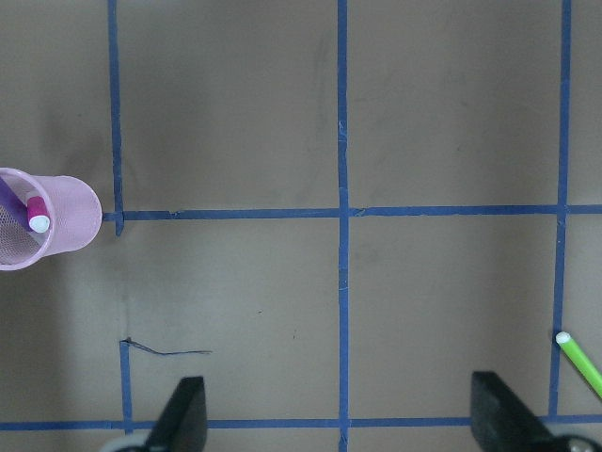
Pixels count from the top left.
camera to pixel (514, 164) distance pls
47.3 centimetres
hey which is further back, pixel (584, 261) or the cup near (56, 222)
pixel (584, 261)
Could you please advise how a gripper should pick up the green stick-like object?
Grip it gently across its narrow width, with the jaws lined up to its slanted angle.
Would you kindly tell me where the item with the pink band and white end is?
It is inside the pink cup on the left.
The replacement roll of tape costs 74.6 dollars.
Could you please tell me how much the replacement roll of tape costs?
74.6 dollars
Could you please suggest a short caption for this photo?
Tabletop with blue tape grid
